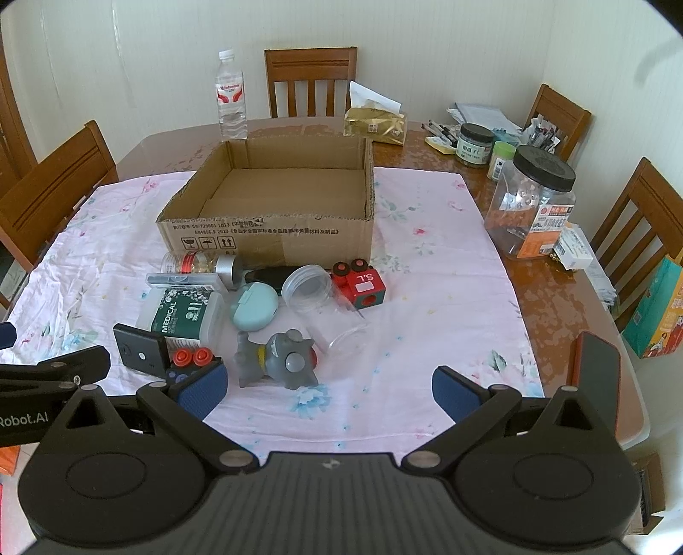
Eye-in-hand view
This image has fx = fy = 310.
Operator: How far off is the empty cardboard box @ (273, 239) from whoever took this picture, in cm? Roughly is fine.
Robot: 34
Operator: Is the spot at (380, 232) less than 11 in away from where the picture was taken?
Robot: no
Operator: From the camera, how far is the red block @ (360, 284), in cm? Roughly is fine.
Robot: 33
